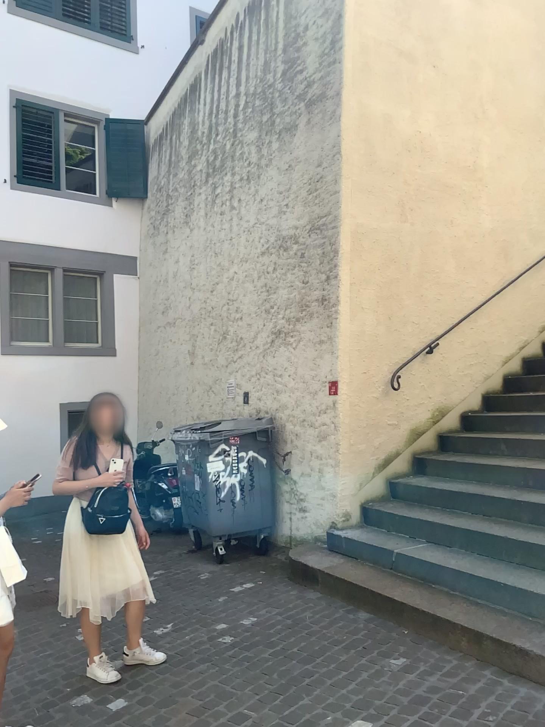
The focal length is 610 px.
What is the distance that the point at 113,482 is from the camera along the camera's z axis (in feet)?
11.8

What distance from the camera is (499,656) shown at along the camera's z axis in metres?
3.16

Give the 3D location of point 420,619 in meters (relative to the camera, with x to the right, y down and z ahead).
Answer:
(0.90, 1.59, 3.74)

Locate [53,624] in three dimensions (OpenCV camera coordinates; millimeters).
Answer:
(-1602, 1920, 4422)

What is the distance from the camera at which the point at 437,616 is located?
357cm

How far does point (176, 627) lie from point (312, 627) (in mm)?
931

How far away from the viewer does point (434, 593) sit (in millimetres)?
3799

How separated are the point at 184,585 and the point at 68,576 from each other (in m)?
1.76

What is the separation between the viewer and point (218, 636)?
385 centimetres

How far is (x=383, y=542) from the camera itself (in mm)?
4555

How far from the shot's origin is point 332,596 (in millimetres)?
4332

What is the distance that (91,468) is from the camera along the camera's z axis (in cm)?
351

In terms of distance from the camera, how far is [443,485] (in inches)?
194

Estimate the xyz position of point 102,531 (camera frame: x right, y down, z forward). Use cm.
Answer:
(-101, 100, 358)
